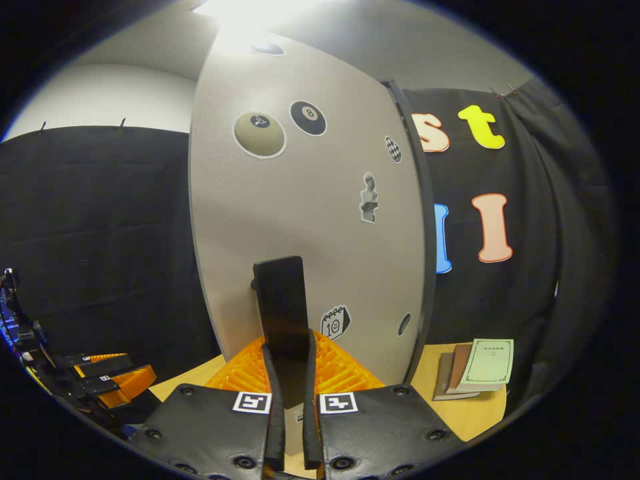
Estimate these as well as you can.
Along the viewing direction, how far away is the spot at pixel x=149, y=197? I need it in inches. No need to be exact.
approximately 22in
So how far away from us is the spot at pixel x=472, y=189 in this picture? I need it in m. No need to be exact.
approximately 0.60m
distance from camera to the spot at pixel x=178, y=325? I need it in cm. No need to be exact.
approximately 65cm
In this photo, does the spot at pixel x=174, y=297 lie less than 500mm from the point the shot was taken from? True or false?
false
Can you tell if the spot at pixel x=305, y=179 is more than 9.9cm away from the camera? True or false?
true
